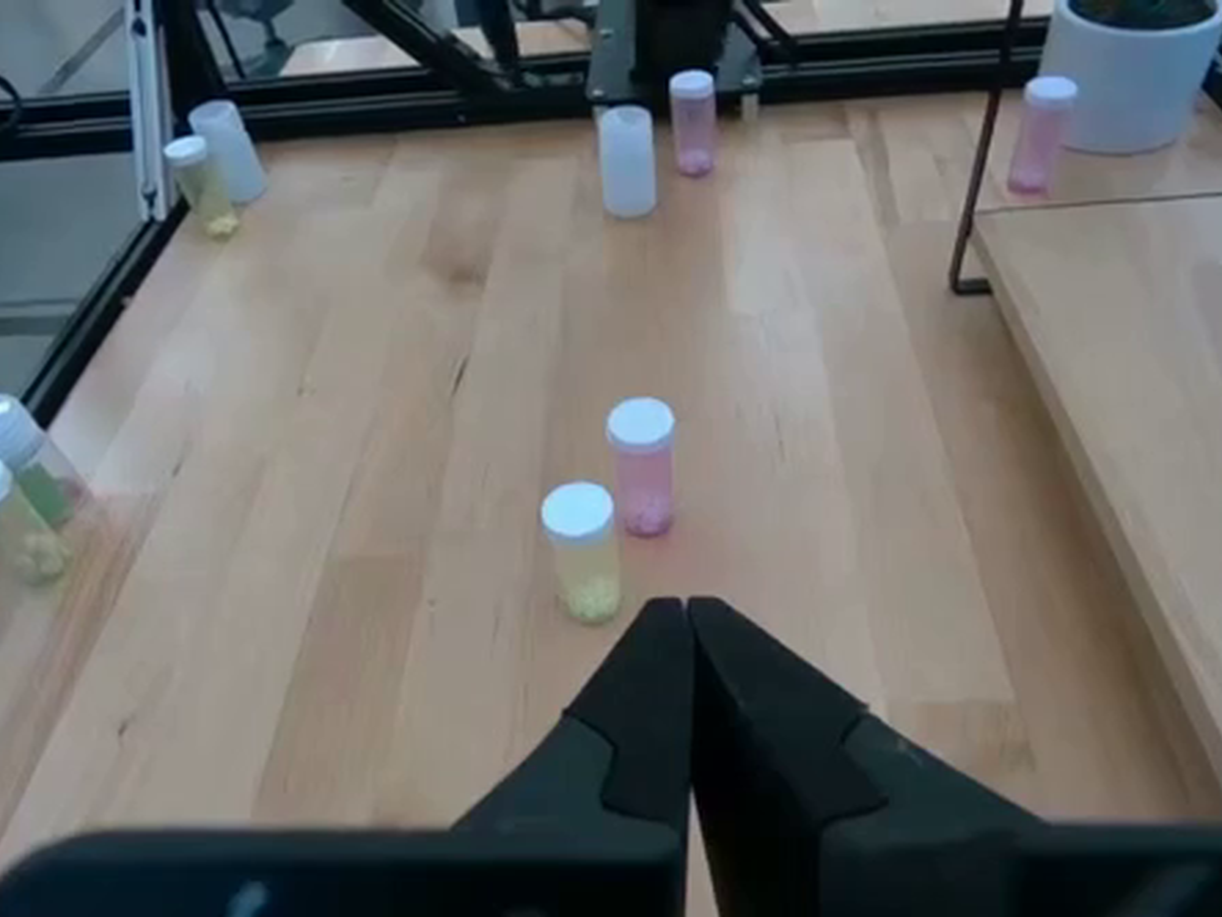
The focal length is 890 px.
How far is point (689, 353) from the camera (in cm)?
47.8
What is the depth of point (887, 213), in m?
0.549
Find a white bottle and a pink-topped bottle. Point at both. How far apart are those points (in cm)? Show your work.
White bottle: at (623, 125), depth ~ 53.7 cm
Pink-topped bottle: at (692, 83), depth ~ 56.0 cm
Offset across the image ~ 5.7 cm
Depth offset = 56.0 - 53.7 = 2.3 cm
Straight-line distance = sqrt(offset across the image**2 + depth offset**2) = sqrt(5.7**2 + 2.3**2) = 6.1 cm
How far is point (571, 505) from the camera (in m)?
0.332
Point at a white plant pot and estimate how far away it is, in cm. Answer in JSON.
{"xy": [1138, 70], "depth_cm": 53.0}
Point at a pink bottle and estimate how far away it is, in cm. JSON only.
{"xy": [642, 422], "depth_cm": 35.9}
